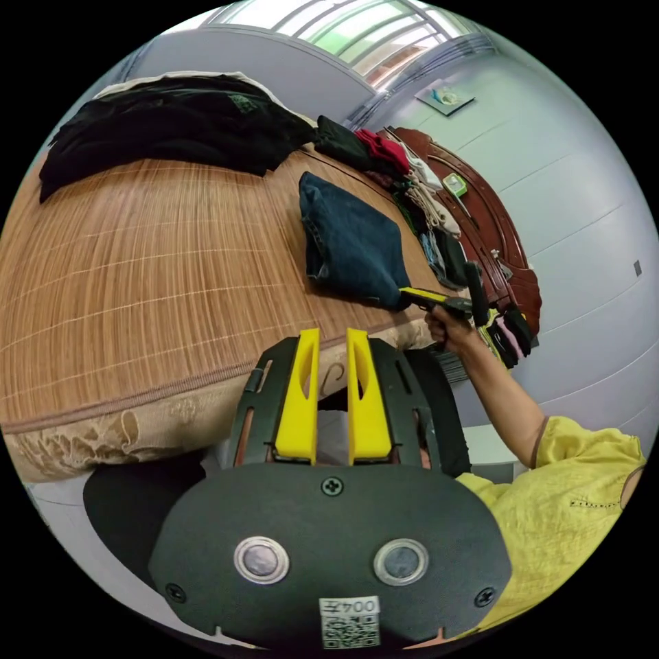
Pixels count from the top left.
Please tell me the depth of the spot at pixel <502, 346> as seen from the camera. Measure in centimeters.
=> Depth: 107.0 centimeters.
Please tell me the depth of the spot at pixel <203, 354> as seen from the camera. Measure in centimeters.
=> Depth: 24.6 centimeters.
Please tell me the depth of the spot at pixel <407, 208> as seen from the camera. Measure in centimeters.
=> Depth: 122.1 centimeters.
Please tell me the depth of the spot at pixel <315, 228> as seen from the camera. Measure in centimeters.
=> Depth: 37.1 centimeters.
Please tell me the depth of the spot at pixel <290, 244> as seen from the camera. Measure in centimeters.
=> Depth: 43.0 centimeters.
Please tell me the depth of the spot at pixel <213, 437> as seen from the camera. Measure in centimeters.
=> Depth: 23.0 centimeters.
